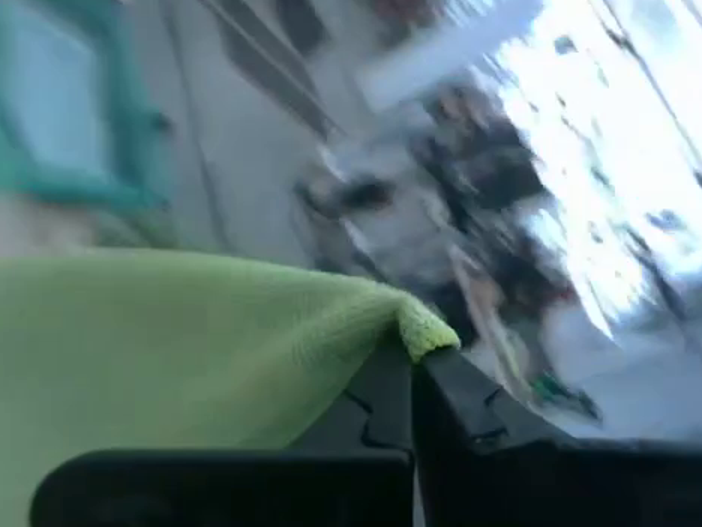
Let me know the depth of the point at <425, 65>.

That's 261.9 cm.

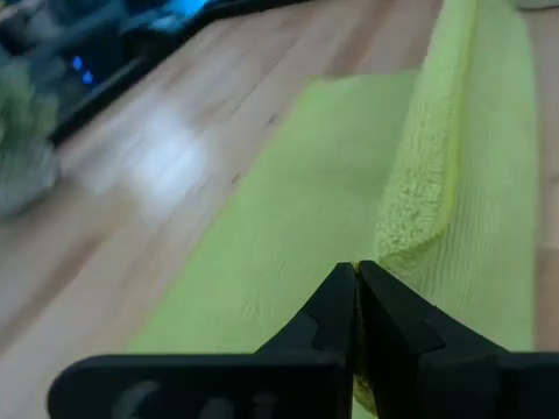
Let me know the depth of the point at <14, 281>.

That's 30.5 cm.

